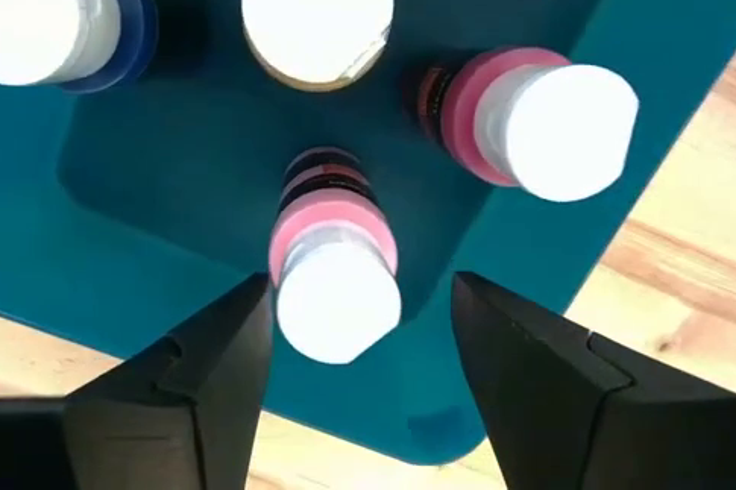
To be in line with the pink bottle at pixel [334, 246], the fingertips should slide 1 cm left.
